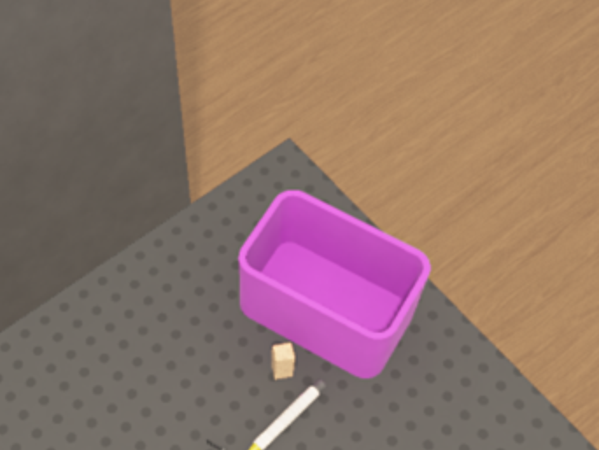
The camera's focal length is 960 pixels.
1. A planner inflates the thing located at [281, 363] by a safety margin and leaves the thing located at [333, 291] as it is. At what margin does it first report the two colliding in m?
0.024
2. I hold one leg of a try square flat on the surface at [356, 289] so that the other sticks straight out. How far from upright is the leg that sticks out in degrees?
0
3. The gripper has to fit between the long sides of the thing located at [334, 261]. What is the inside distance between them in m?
0.103
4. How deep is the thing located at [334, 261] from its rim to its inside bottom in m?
0.107
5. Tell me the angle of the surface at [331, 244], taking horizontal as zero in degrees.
90
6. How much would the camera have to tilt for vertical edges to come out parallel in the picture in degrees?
60
